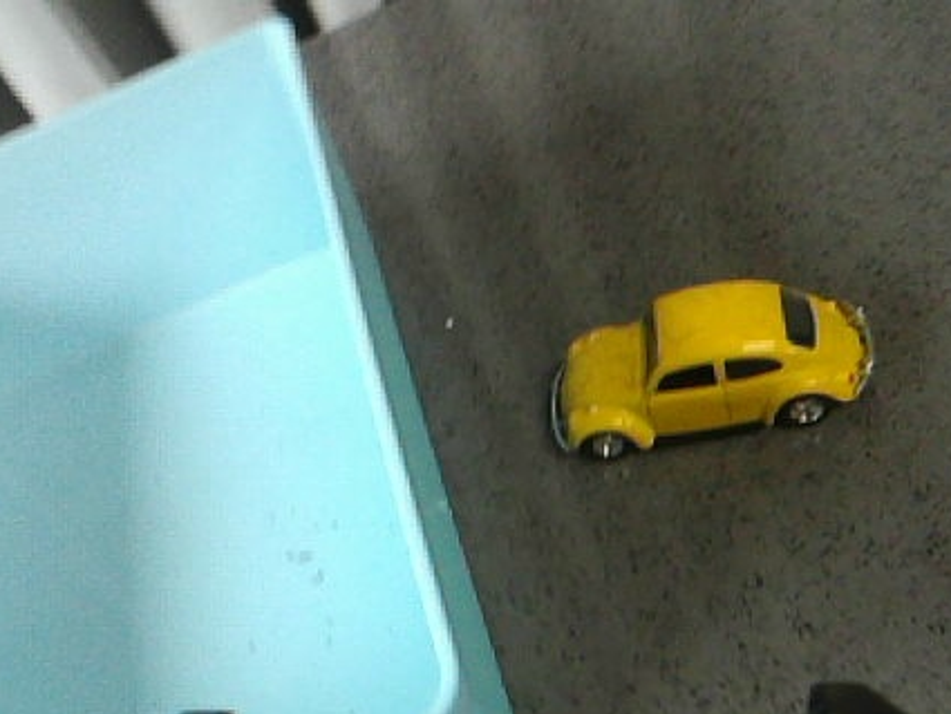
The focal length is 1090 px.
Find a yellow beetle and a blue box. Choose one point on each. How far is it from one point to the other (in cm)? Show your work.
Yellow beetle: pixel (732, 352), depth: about 36.4 cm
Blue box: pixel (139, 493), depth: about 45.0 cm
Difference in the image plane: about 23.3 cm
Depth difference = 45.0 - 36.4 = 8.6 cm
Distance = sqrt(difference in the image plane^2 + depth difference^2) = sqrt(23.3^2 + 8.6^2) = 24.8 cm
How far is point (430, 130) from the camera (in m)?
0.545
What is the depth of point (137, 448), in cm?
46.6
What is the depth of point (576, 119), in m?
0.517
